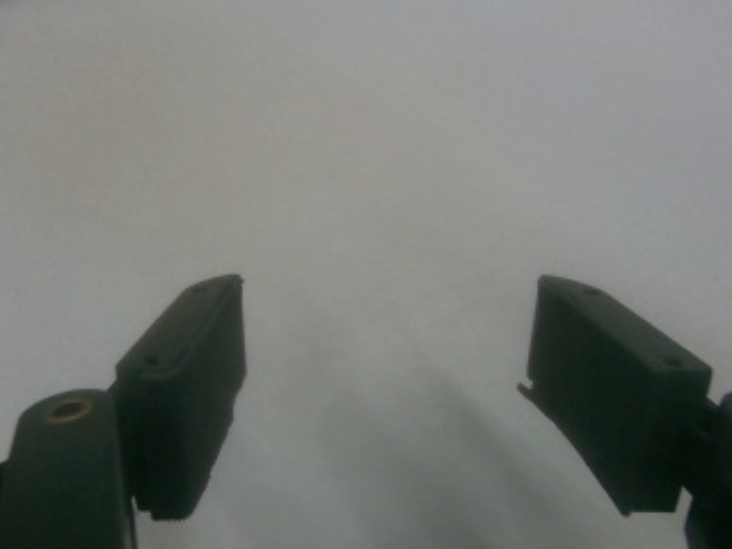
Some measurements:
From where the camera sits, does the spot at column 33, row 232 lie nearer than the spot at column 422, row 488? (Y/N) N.
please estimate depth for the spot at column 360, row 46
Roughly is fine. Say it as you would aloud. Twenty-four centimetres.
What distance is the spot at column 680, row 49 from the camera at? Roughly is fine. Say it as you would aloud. Twenty-three centimetres.
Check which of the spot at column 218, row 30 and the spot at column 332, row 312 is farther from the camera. The spot at column 218, row 30.
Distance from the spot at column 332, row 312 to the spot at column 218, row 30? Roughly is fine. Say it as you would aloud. Seventeen centimetres.
